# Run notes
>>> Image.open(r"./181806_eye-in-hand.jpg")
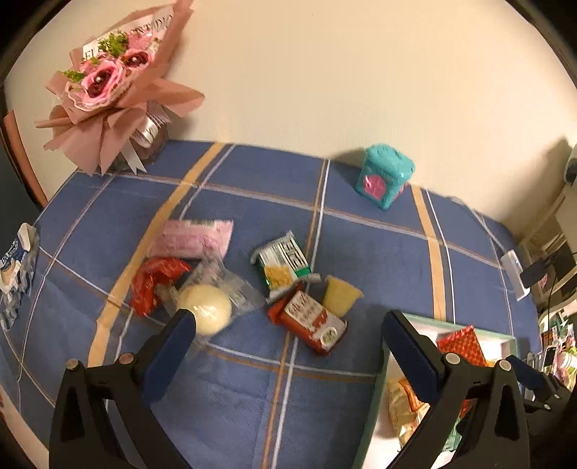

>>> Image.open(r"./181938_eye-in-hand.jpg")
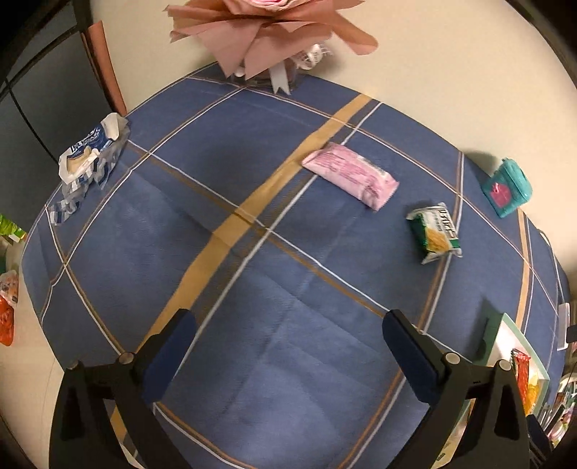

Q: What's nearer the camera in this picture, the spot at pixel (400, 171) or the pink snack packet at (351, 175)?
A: The pink snack packet at (351, 175)
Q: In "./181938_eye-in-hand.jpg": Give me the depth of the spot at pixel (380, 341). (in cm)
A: About 18.7 cm
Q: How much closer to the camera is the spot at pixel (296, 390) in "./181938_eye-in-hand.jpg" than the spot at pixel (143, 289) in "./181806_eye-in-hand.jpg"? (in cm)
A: 2.8 cm
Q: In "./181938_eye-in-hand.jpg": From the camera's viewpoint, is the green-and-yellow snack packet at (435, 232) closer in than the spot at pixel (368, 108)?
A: Yes
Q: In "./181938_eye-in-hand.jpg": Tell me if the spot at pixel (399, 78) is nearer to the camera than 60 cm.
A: Yes
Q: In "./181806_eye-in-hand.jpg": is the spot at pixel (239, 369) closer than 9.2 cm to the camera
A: No
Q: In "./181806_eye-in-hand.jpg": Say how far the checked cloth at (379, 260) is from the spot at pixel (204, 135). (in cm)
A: About 43.1 cm
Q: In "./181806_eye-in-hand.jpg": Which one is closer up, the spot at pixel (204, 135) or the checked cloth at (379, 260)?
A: The checked cloth at (379, 260)
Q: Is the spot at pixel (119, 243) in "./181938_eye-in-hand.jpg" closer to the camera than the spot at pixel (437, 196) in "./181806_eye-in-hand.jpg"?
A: Yes
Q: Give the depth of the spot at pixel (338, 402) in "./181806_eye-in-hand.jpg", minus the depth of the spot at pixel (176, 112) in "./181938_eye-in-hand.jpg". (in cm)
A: -12.7 cm
